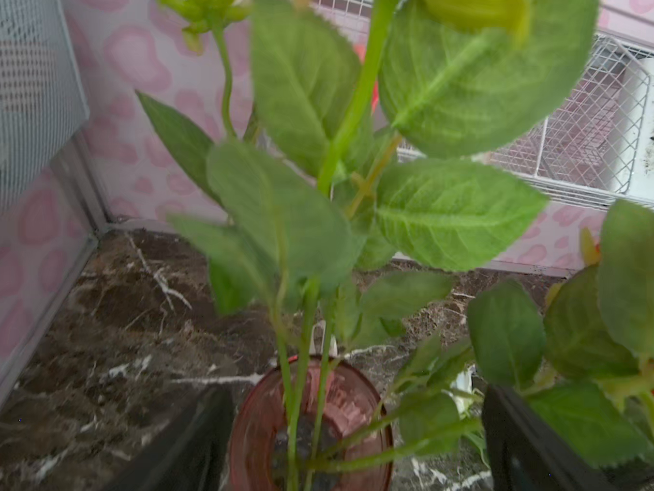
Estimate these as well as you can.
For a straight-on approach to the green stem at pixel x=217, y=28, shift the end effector 0.083 metres left and 0.094 metres up.
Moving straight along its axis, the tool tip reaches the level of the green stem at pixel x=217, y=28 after 0.159 metres.
